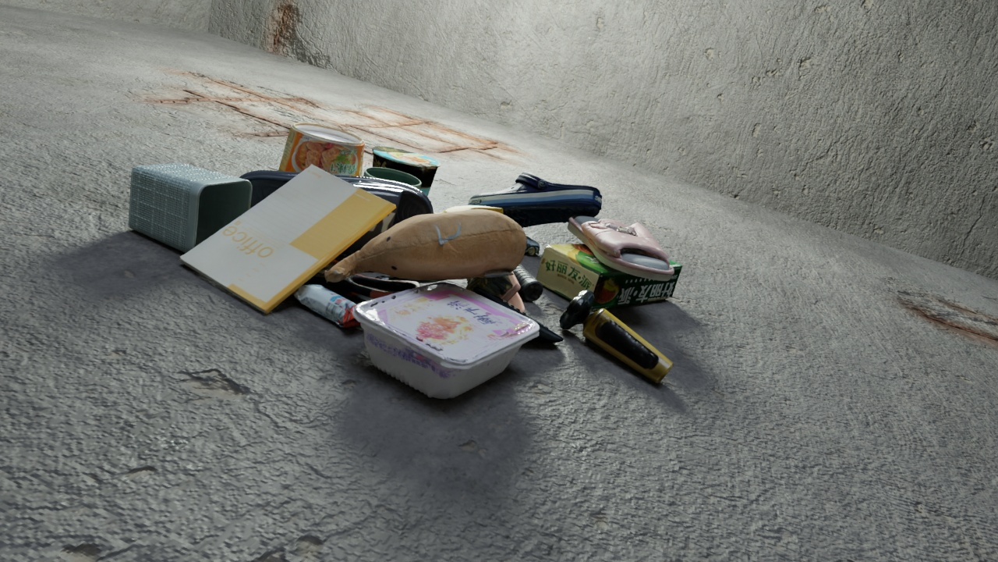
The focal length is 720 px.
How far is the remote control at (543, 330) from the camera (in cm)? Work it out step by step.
Edges: (472, 289), (555, 344)
True size across the view ≈ 11.8 cm
Size in pixels = √((555 - 472)² + (344 - 289)²) = 100 px
Depth = focal length · true size / size in pixels = 720 · 11.8 / 100 = 85.0 cm
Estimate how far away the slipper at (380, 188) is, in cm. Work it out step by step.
Edges: (251, 200), (433, 212)
True size across the view ≈ 23.7 cm
Size in pixels = √((433 - 251)² + (212 - 200)²) = 182 px
Depth = focal length · true size / size in pixels = 720 · 23.7 / 182 = 93.8 cm
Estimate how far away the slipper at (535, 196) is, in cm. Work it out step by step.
Edges: (484, 193), (595, 215)
True size across the view ≈ 19.9 cm
Size in pixels = √((595 - 484)² + (215 - 193)²) = 113 px
Depth = focal length · true size / size in pixels = 720 · 19.9 / 113 = 126.8 cm
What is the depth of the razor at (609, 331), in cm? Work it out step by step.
Edges: (568, 304), (672, 366)
True size across the view ≈ 14.9 cm
Size in pixels = √((672 - 568)² + (366 - 304)²) = 121 px
Depth = focal length · true size / size in pixels = 720 · 14.9 / 121 = 88.7 cm
